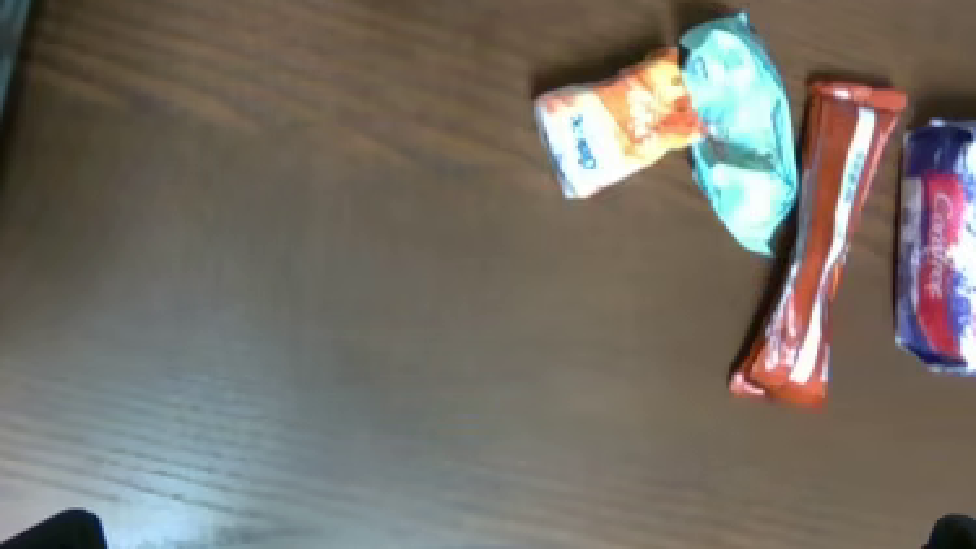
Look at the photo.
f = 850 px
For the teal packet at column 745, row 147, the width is 0.043 metres.
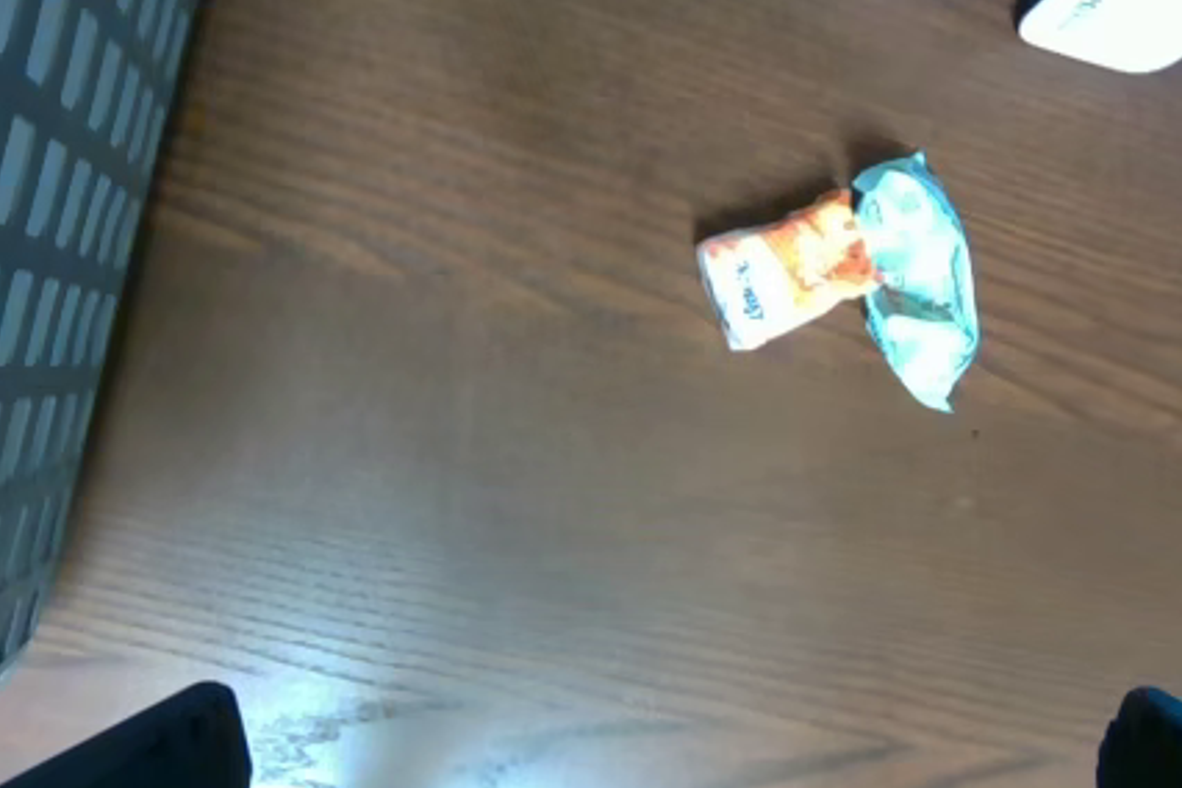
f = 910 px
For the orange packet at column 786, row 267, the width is 0.044 metres.
